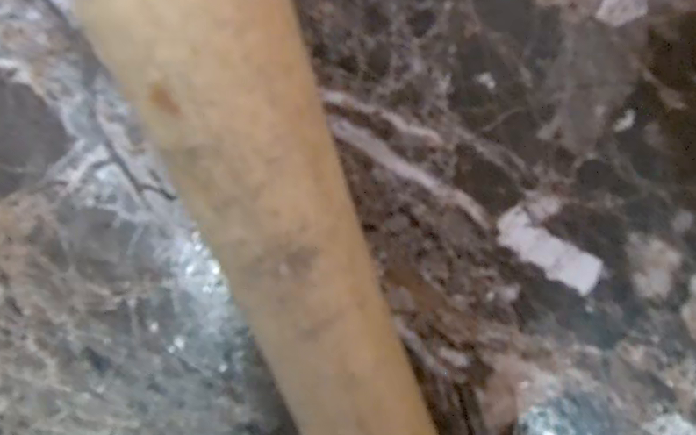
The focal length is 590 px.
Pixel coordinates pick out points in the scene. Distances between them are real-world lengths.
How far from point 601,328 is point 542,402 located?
0.050ft

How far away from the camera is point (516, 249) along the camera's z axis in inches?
3.43

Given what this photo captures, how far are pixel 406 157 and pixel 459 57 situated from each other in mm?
15

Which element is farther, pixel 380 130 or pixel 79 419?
pixel 79 419

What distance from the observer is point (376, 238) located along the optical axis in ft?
0.290

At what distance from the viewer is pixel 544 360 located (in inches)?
3.67

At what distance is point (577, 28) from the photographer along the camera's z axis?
0.246 feet

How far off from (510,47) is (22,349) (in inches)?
3.37

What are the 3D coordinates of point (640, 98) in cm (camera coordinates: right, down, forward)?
(4.1, -1.6, 7.7)

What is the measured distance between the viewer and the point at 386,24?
0.078 meters

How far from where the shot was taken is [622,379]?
9.3 centimetres

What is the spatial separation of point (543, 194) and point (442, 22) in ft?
0.091

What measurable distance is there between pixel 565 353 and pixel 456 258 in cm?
2.4

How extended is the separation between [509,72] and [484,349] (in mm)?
41

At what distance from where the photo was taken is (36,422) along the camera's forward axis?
10.6cm

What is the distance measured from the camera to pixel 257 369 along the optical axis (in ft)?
0.322

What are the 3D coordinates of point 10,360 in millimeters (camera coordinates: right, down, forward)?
(-52, 20, 102)

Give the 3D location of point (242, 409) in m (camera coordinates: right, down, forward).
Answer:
(-0.016, 0.028, 0.101)

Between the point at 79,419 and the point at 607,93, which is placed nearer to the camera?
the point at 607,93

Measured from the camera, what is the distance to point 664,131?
79 mm
